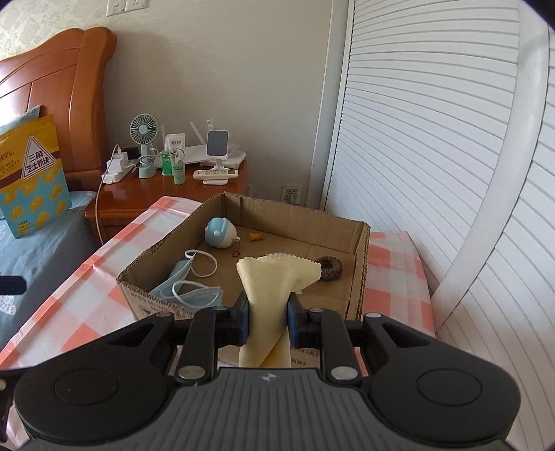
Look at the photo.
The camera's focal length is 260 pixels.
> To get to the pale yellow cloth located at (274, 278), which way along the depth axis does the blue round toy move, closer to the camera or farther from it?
Closer.
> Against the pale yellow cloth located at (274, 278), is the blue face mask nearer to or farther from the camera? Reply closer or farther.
Farther.
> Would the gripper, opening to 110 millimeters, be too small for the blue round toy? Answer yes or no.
No.
